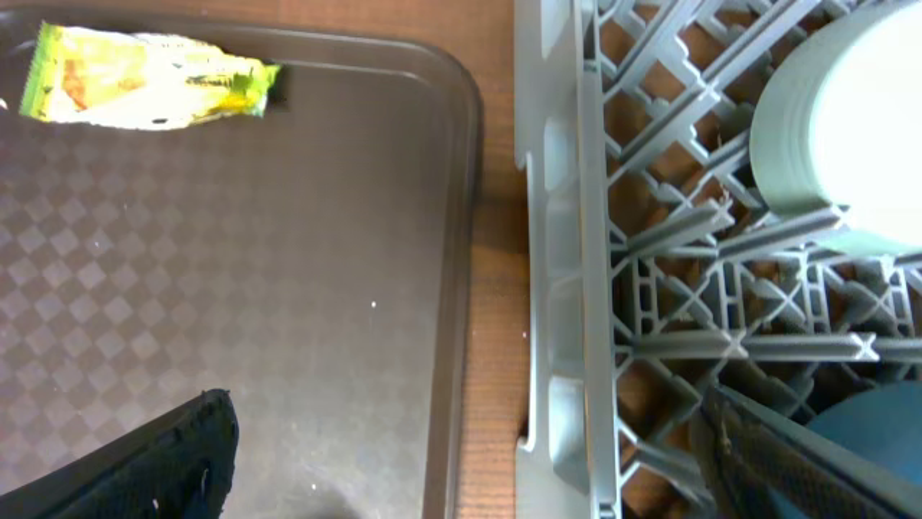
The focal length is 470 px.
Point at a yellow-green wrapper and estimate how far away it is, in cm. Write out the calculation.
Position in the image: (136, 81)
Opposite edges: (31, 71), (266, 92)
Apparent span = sqrt((266 - 31)^2 + (92 - 71)^2) = 236 px
Physical span: about 12.7 cm
Depth = focal length * physical span / apparent span = 470 * 12.7 / 236 = 25.3 cm
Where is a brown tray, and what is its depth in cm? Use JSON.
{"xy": [235, 253], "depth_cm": 26.0}
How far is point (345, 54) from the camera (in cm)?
28.3
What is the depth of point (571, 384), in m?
0.183
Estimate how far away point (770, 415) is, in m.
0.077
